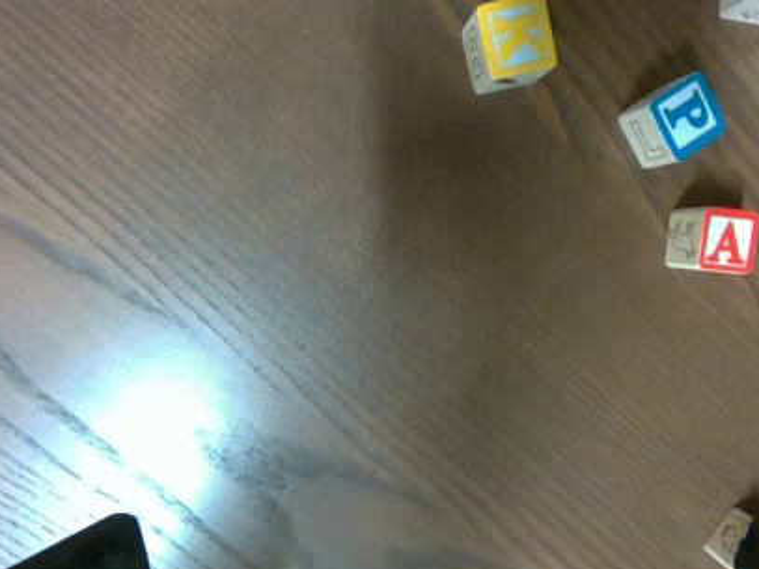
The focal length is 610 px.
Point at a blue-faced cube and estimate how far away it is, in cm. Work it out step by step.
Pixel: (676, 122)
Opposite edges: (658, 91), (690, 155)
Span in pixels = √((690 - 658)² + (155 - 91)²) = 72 px
Real span ≈ 3.2 cm
Distance from the camera = focal length × real span / span in pixels = 610 × 3.2 / 72 = 27.1 cm
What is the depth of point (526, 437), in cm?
31.4
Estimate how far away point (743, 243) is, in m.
0.285
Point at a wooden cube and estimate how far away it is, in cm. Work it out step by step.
Pixel: (504, 34)
Opposite edges: (467, 52), (551, 34)
Span in pixels = √((551 - 467)² + (52 - 34)²) = 86 px
Real span ≈ 3.6 cm
Distance from the camera = focal length × real span / span in pixels = 610 × 3.6 / 86 = 25.5 cm
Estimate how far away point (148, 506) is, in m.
0.285
